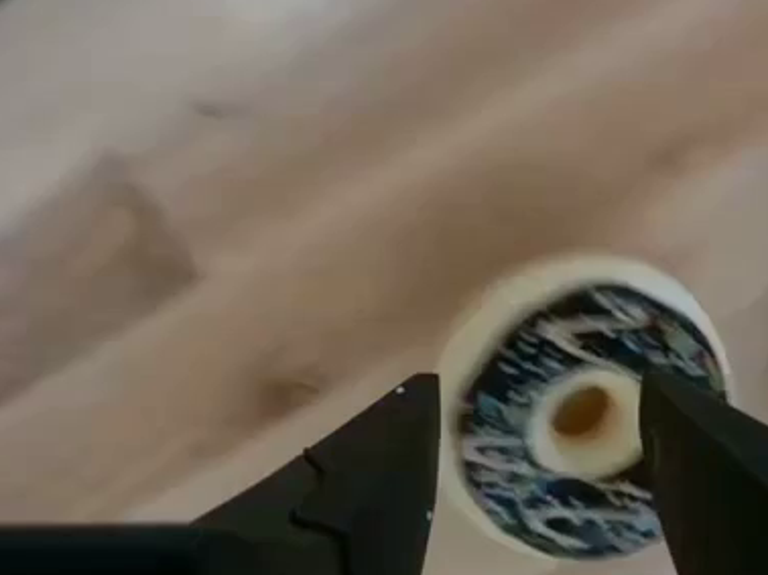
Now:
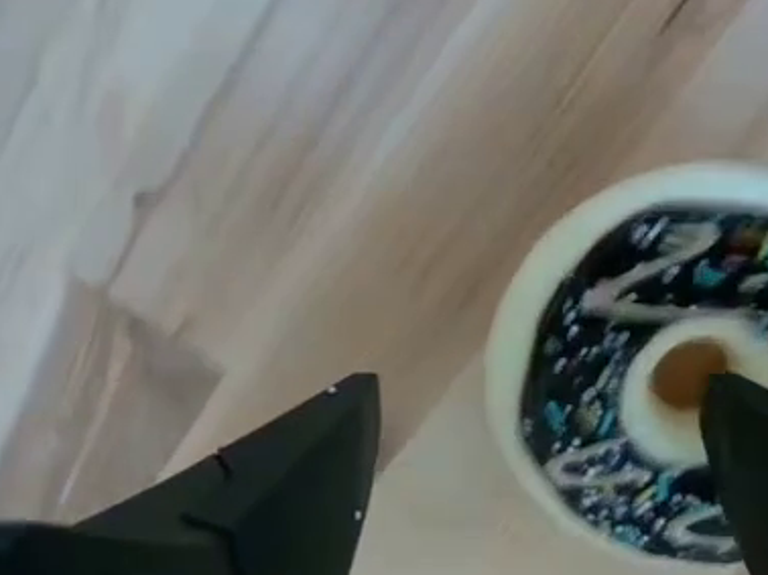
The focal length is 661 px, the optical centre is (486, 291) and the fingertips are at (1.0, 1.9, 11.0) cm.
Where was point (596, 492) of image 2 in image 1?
[494, 474]
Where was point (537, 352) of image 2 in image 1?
[497, 353]
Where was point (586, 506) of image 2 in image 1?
[482, 482]
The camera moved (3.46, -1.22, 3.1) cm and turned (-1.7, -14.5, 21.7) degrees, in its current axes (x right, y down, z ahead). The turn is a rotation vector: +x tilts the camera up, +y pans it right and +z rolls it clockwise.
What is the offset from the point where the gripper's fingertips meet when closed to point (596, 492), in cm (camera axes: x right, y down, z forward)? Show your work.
Same point in image 1: (494, 474)
Lens distortion: small
With the camera's turn undone = (494, 474) rotated by (1.7, 14.5, -21.7) degrees = (728, 413)
Shift in x = 728 - 596 = 132 px
Pixels from centre = 728 - 486 = 242 px
Depth = (focal length * move right - pixels from centre * move ahead) / shift = (661 * 3.46 - 242 * 3.1) / 132 = (2287.06 - 750.2) / 132 = 1536.86 / 132 = 11.6 cm
Right of the camera = (x - centre x) * depth / focal length = (596 - 486) * 11.6 / 661 = 1.9 cm
Down from the camera = (y - centre y) * depth / focal length = (492 - 291) * 11.6 / 661 = 3.5 cm
Offset = (right, down, depth) - fingertips = (1.9, 3.5, 11.6) - (1.0, 1.9, 11.0) = (0.9, 1.6, 0.6) cm
Would the fingertips close on that exact spot? no
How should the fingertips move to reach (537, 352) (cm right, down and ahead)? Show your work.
Same point in image 1: (497, 353)
Lens distortion: small
With the camera's turn undone = (497, 353) rotated by (1.7, 14.5, -21.7) degrees = (684, 295)
Shift in x = 684 - 537 = 147 px
Pixels from centre = 684 - 486 = 198 px
Depth = (focal length * move right - pixels from centre * move ahead) / shift = (661 * 3.46 - 198 * 3.1) / 147 = (2287.06 - 613.8) / 147 = 1673.26 / 147 = 11.4 cm
Right of the camera = (x - centre x) * depth / focal length = (537 - 486) * 11.4 / 661 = 0.9 cm
Down from the camera = (y - centre y) * depth / focal length = (352 - 291) * 11.4 / 661 = 1.1 cm
Offset = (right, down, depth) - fingertips = (0.9, 1.1, 11.4) - (1.0, 1.9, 11.0) = (-0.1, -0.8, 0.4) cm
Would the fingertips close on that exact spot? maybe
